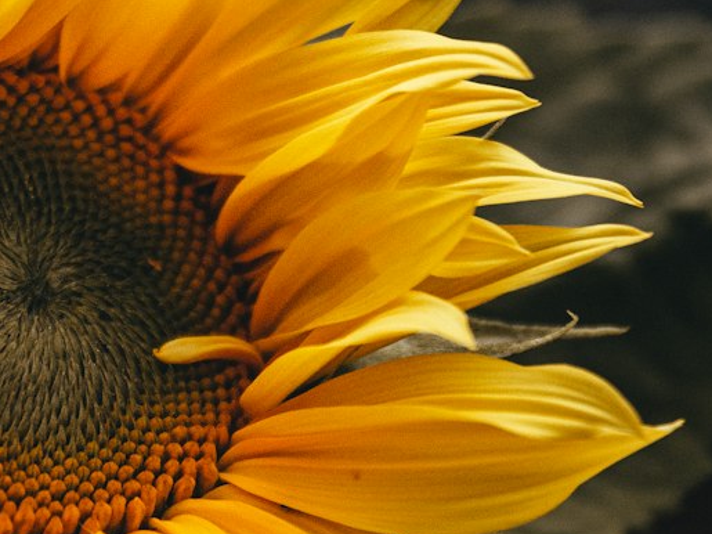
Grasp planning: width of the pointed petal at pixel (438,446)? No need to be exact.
2 cm
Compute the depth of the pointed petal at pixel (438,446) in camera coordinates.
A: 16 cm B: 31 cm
B: 31 cm
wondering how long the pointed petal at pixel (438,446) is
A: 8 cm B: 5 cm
B: 5 cm
